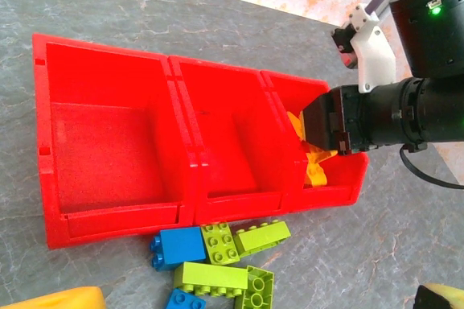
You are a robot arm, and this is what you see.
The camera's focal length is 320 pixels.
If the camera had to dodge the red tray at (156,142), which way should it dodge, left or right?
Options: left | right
right
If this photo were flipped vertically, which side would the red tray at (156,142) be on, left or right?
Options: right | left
left
